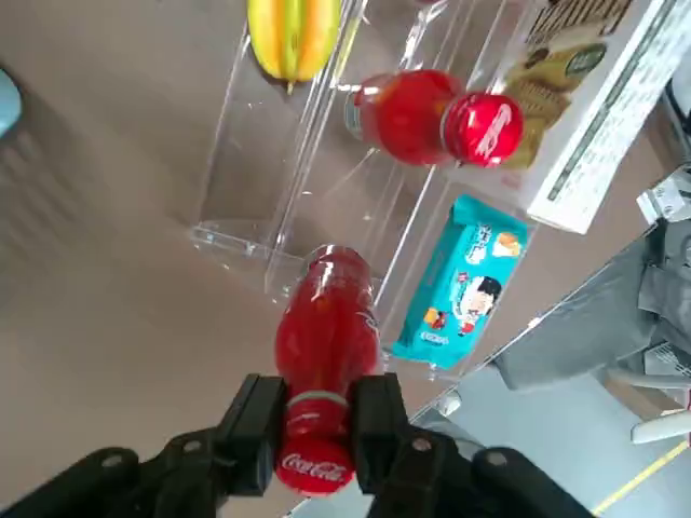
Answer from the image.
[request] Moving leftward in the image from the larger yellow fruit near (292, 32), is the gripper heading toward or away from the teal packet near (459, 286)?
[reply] away from
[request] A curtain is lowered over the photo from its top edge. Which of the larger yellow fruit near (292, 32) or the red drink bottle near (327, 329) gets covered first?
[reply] the larger yellow fruit
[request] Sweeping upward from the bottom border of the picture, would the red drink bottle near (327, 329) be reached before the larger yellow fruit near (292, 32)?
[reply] yes
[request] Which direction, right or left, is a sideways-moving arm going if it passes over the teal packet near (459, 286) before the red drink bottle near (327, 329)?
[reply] left
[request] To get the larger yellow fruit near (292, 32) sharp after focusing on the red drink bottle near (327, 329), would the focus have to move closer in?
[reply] no
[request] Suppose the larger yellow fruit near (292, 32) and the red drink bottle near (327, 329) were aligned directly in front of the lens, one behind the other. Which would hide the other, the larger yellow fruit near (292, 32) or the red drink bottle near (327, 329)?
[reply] the red drink bottle
